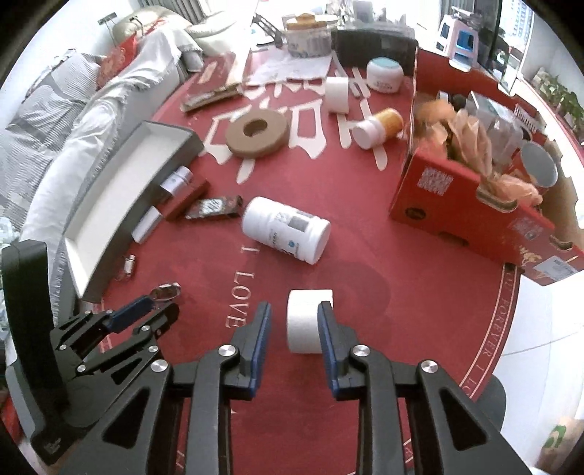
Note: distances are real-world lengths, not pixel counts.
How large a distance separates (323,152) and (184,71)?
1.57 meters

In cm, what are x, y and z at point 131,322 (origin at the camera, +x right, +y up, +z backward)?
(-14.3, -6.4, -15.3)

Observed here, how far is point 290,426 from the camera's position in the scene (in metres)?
0.15

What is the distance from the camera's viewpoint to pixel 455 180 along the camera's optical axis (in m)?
0.12

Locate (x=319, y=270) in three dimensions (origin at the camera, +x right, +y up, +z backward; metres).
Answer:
(0.022, -0.018, -0.199)

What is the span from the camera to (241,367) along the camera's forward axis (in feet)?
0.24

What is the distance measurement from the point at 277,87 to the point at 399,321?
0.39m

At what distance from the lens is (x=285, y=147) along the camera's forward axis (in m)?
0.26

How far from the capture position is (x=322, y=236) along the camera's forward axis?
0.576 feet

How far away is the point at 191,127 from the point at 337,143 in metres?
0.25

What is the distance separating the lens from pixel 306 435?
0.15 metres

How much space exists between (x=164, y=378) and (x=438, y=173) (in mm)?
185

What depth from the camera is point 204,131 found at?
0.996ft

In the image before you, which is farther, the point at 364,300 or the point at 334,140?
the point at 334,140

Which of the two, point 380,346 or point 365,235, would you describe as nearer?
point 380,346

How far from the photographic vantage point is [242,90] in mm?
326

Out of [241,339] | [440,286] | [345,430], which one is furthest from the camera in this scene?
[440,286]
